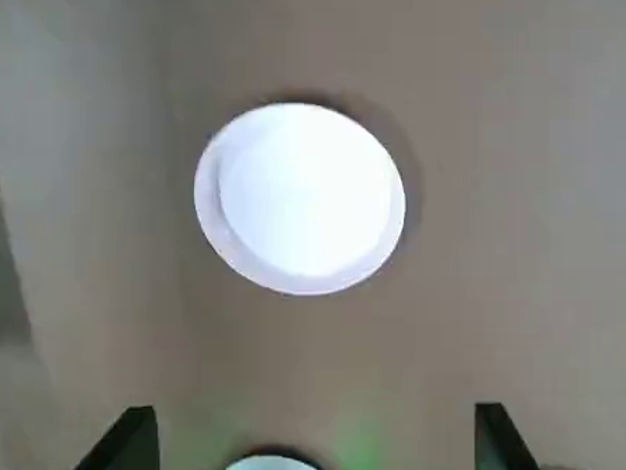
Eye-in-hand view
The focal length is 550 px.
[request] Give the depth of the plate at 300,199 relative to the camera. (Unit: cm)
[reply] Somewhere near 48.8cm.
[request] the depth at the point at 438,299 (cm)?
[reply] Maybe 52.2cm.
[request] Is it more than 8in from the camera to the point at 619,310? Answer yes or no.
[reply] Yes.
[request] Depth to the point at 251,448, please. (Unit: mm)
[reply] About 659mm from the camera.
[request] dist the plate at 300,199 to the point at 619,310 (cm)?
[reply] Best guess: 32.2cm.
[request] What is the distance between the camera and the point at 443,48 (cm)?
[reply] 40.9cm from the camera.
